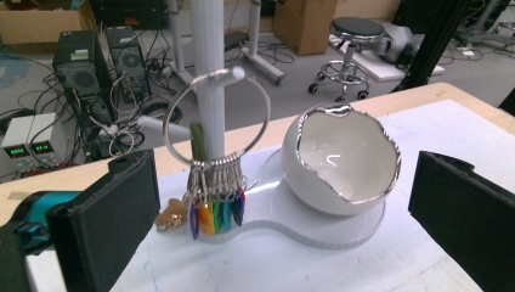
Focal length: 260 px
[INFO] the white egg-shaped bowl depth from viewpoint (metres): 0.352
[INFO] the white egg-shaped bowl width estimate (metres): 0.129
